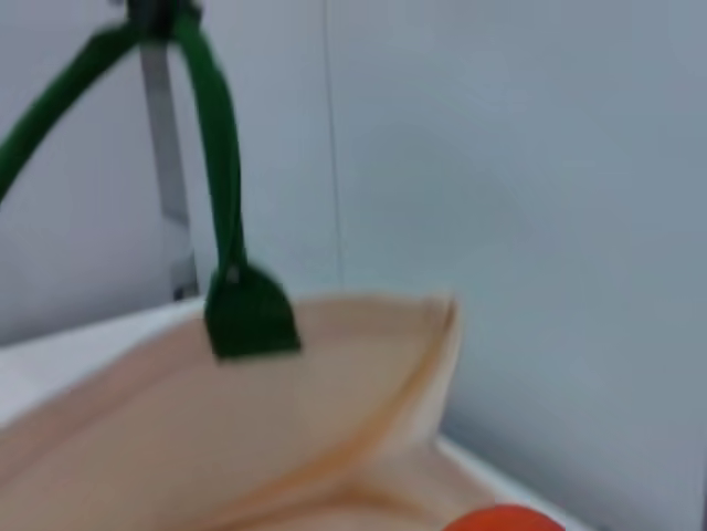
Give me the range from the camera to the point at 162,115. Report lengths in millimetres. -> Maybe 803 millimetres.
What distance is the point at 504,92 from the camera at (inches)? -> Looks like 18.4 inches.
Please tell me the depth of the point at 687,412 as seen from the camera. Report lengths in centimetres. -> 42.1 centimetres.
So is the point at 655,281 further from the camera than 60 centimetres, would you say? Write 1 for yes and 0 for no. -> 0
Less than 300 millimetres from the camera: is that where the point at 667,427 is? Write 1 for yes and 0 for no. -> 0
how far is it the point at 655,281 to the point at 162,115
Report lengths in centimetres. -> About 59.9 centimetres apart.
